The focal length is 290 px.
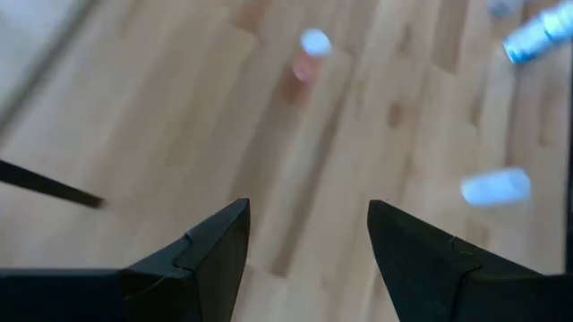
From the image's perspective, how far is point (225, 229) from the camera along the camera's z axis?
78mm

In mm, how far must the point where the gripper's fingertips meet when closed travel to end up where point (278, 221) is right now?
193

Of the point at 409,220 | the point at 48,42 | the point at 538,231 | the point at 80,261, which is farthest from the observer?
the point at 538,231

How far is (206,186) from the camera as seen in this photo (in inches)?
11.50

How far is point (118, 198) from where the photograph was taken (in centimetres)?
27.4

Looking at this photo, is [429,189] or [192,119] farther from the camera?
[429,189]

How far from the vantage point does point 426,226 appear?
81mm

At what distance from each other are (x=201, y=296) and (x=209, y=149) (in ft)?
0.831

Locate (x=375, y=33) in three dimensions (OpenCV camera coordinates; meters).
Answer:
(0.116, -0.173, 0.383)

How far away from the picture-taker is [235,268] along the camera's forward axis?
0.281 feet

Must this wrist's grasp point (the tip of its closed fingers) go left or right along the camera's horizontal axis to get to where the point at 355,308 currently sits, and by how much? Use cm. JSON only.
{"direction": "right", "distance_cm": 5.8}

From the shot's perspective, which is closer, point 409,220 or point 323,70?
point 409,220

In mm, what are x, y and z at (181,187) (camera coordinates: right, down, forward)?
(-106, 24, 287)

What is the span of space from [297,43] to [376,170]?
181 millimetres

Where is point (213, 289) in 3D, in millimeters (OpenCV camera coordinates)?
(-17, 29, 67)

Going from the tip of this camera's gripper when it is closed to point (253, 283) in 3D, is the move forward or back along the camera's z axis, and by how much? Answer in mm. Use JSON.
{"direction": "forward", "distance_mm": 168}

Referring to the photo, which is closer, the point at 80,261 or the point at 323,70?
the point at 80,261

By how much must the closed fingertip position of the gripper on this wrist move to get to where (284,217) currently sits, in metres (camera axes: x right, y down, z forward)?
(-0.014, 0.037, 0.190)

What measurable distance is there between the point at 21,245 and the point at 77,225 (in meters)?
0.044

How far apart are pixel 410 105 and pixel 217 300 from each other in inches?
14.01

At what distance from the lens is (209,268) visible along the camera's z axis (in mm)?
64

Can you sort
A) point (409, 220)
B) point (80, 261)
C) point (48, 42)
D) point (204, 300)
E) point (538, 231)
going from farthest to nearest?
point (538, 231), point (48, 42), point (80, 261), point (409, 220), point (204, 300)

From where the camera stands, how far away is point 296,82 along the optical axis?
1.121 feet

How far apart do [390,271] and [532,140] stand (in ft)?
1.395

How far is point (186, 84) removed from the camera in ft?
1.034

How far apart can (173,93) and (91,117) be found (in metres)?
0.082

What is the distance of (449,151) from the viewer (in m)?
0.358
